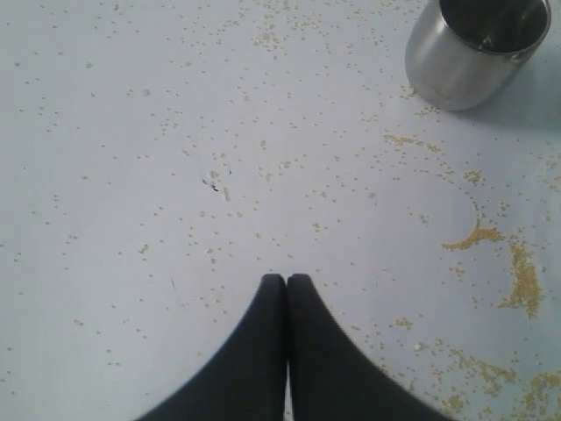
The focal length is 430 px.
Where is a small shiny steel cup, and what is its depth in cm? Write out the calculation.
Pixel: (468, 46)
Endpoints: (406, 55), (531, 55)
Apparent size = 531 - 406 = 125 px
Real size ≈ 7.6 cm
Distance from the camera = focal length × real size / apparent size = 430 × 7.6 / 125 = 26.1 cm
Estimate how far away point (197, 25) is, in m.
0.335
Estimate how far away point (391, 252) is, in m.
0.282
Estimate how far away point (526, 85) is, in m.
0.323
